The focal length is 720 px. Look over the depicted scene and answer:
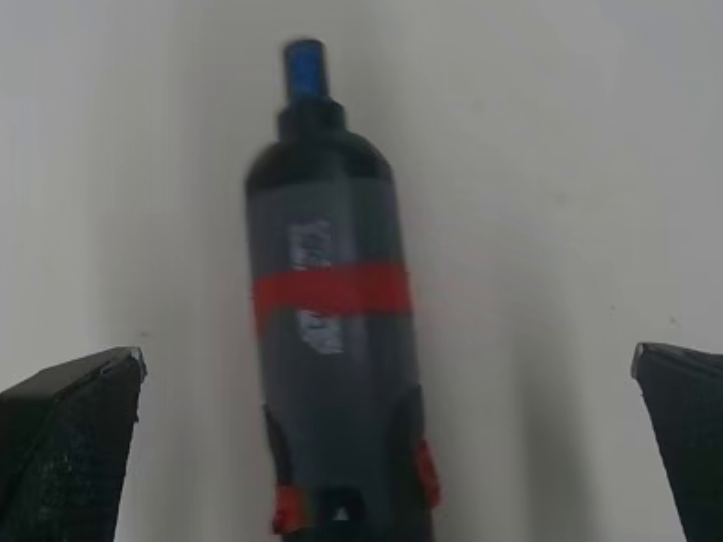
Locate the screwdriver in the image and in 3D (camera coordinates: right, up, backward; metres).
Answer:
(340, 411), at (-0.004, -0.028, -0.141)

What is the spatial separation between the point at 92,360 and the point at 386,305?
0.224 ft

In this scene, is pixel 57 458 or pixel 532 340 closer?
pixel 57 458

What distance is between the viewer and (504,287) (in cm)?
16.9

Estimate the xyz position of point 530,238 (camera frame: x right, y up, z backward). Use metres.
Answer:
(0.039, 0.007, -0.169)

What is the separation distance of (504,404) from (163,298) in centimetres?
8.6

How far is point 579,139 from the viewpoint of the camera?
0.17m

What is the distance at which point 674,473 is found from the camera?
0.302 feet

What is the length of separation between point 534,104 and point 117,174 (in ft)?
0.35

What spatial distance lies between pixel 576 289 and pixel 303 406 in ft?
0.23

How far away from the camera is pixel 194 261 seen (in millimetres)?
178

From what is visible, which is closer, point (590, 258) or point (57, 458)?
point (57, 458)

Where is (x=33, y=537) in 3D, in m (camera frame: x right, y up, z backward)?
(-0.031, -0.025, -0.065)

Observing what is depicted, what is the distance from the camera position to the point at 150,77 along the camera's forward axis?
18.9 cm

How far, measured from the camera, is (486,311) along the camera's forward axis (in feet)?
0.55

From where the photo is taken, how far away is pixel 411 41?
0.18m

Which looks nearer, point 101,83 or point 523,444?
point 523,444

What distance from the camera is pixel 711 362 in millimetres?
87
